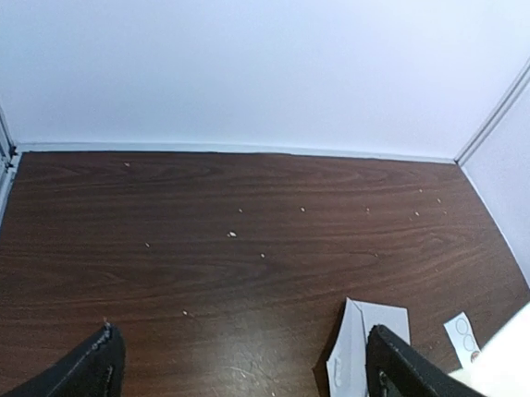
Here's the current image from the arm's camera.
For the fingers to point straight at the envelope @ (346, 365), how much horizontal and vertical travel is needed?
A. 13.9 centimetres right, 28.7 centimetres up B. 13.9 centimetres left, 28.7 centimetres up C. 13.9 centimetres right, 28.7 centimetres down D. 13.9 centimetres left, 28.7 centimetres down
C
From the camera, how far is the envelope @ (346, 365)?
A. 21.4 centimetres B. 36.2 centimetres
B
